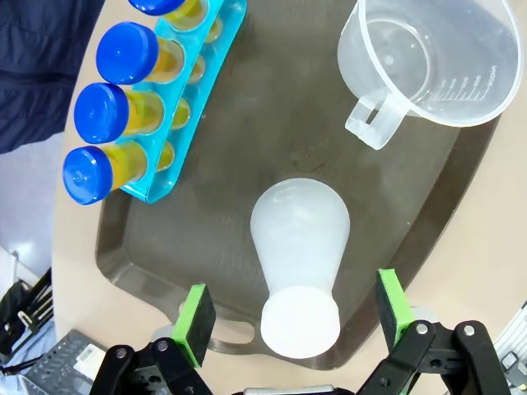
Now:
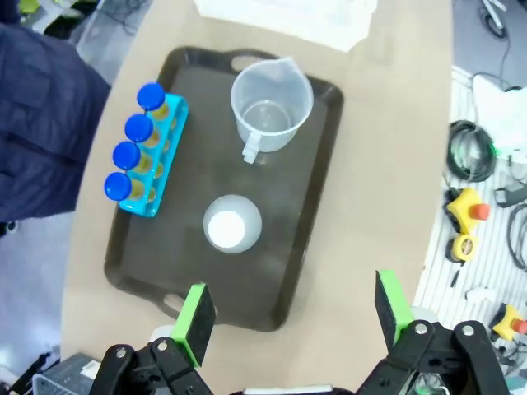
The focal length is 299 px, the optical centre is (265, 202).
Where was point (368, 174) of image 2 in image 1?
[513, 180]
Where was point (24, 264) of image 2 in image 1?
[48, 164]
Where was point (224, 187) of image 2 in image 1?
[297, 158]
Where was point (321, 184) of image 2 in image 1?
[460, 193]
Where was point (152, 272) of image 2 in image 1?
[166, 267]
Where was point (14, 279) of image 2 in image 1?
[37, 180]
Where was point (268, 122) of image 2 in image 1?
[396, 59]
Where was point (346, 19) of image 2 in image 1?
out of view
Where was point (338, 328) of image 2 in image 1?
hidden
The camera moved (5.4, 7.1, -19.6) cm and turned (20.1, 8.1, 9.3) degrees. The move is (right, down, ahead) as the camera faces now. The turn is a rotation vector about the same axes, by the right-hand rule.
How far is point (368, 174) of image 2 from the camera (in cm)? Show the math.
In image 1: (513, 180)
Lens distortion: too large to triangulate
Depth ≈ 46.0 cm
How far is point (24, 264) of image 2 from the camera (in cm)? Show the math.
In image 1: (48, 164)
Lens distortion: too large to triangulate
Depth ≈ 126.4 cm
